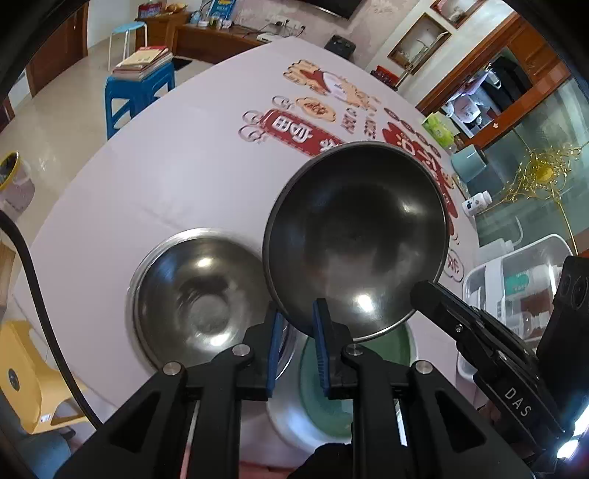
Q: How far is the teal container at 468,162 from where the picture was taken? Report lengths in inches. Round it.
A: 23
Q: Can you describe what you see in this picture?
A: My black gripper is at a pale table with a red printed design, with a dark round bowl by its fingers, a shiny metal bowl and a green bowl nearby, and stools on the floor beyond.
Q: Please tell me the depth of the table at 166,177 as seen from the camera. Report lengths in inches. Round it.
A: 10
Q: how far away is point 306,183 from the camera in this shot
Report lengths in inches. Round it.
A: 4
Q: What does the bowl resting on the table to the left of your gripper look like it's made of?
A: It looks like it's made of shiny metal, probably stainless steel.
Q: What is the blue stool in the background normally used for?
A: Sitting on
